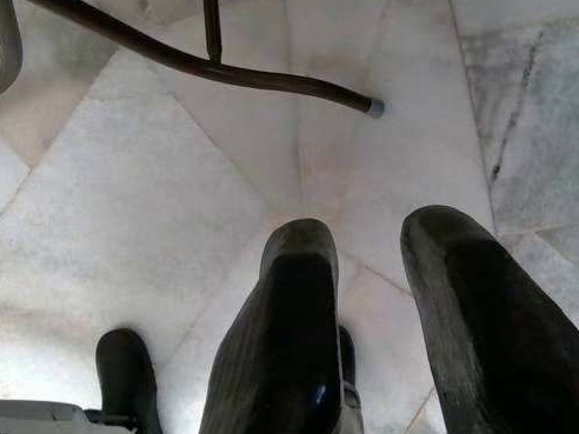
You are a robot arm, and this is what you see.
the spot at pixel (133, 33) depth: 47.3 cm
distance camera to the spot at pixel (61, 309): 67.3 cm
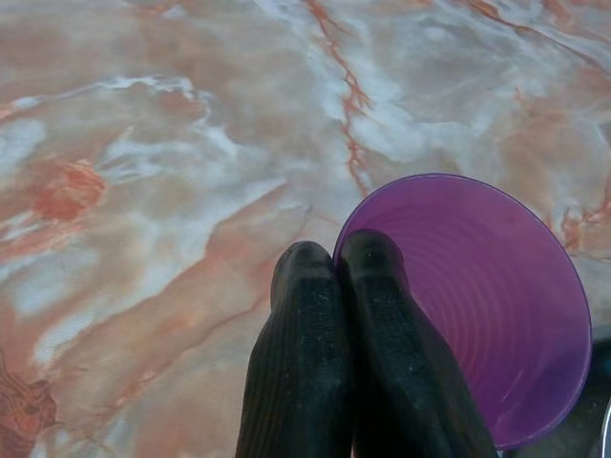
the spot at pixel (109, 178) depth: 21.8 cm
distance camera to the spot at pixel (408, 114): 28.5 cm
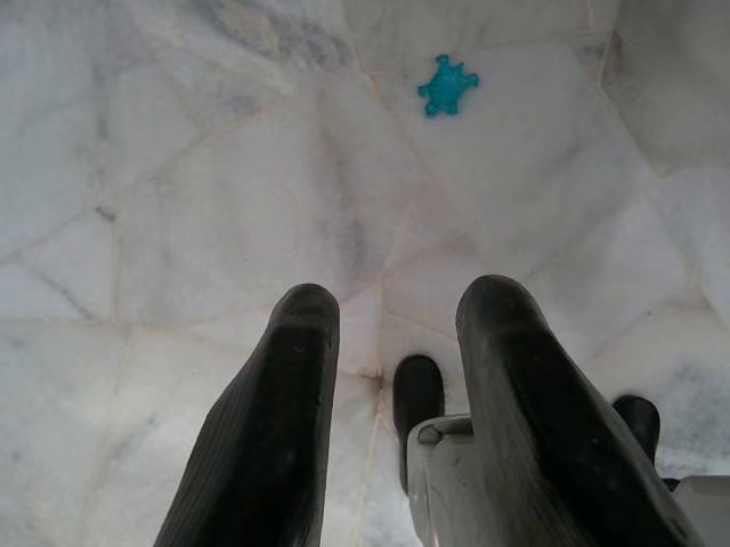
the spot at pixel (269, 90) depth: 66.6 cm
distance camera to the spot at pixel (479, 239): 65.4 cm
